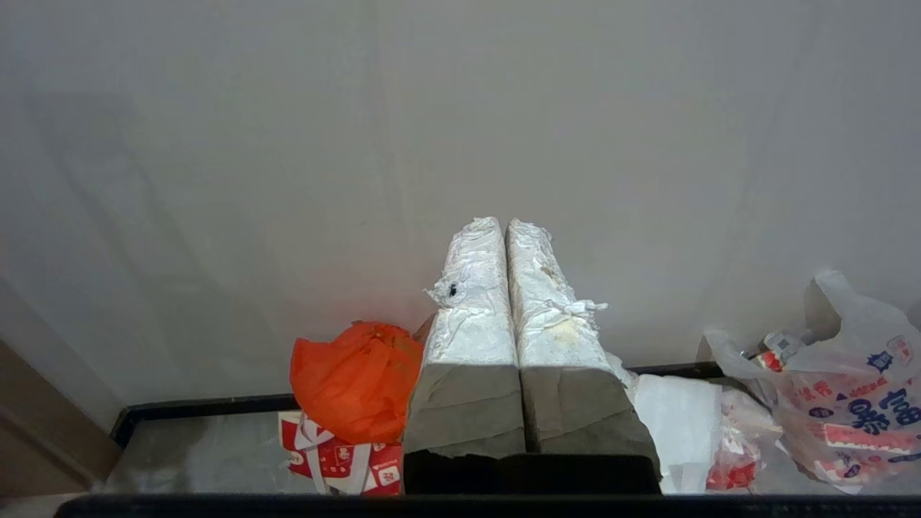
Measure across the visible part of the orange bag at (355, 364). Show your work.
Actual size ≈ 18.8 cm
Endpoints: (340, 437), (364, 322)
Apparent size = √((364 − 340)² + (437 − 322)²) = 117 px
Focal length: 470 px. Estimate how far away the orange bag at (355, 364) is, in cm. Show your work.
Depth = focal length × actual size / apparent size = 470 × 18.8 / 117 = 75.5 cm
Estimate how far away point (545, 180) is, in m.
0.657
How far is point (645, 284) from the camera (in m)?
0.804
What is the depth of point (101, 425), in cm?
91.6
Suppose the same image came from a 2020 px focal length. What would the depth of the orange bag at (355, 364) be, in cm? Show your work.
Depth = focal length × actual size / apparent size = 2020 × 18.8 / 117 = 324.6 cm
